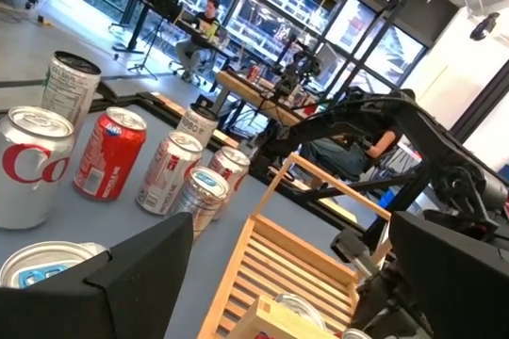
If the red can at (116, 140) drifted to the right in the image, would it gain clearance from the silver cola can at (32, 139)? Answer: yes
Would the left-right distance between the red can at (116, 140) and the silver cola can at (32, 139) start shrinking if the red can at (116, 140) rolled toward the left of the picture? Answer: yes
